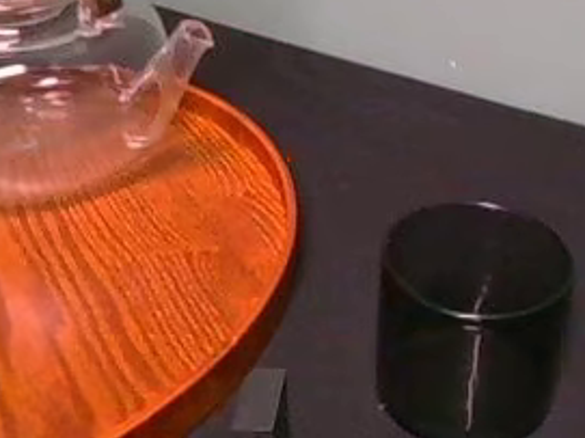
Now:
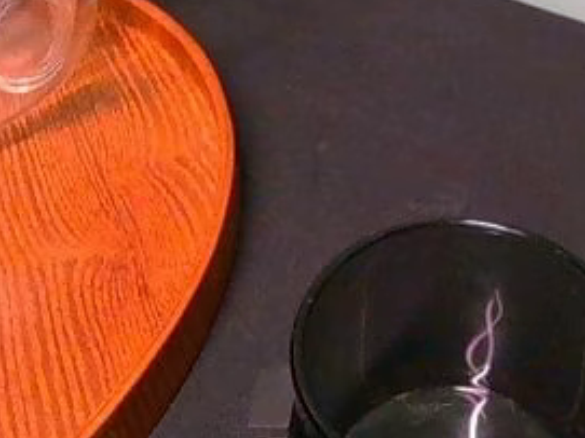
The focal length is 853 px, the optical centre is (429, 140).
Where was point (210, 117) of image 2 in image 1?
[262, 167]
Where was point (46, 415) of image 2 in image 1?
[199, 337]
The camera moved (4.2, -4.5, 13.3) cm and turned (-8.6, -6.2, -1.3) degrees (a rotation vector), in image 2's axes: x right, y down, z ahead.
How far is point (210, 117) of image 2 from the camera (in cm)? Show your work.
In image 1: (262, 167)
Lens distortion: small
With the camera's turn undone = (262, 167) rotated by (8.6, 6.2, 1.3) degrees = (356, 36)
Disparity in x = 356 - 210 = 146 px
Pixels from centre = 356 - 429 = -73 px
Depth = (focal length * move right - pixels from centre * move ahead) / disparity = (853 * 4.2 - (-73) * 13.3) / 146 = (3582.6 - (-970.9)) / 146 = 4553.5 / 146 = 31.2 cm
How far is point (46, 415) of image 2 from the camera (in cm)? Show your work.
In image 1: (199, 337)
Lens distortion: small
With the camera's turn undone = (199, 337) rotated by (8.6, 6.2, 1.3) degrees = (297, 199)
Disparity in x = 297 - 46 = 251 px
Pixels from centre = 297 - 429 = -132 px
Depth = (focal length * move right - pixels from centre * move ahead) / disparity = (853 * 4.2 - (-132) * 13.3) / 251 = (3582.6 - (-1755.6)) / 251 = 5338.2 / 251 = 21.3 cm
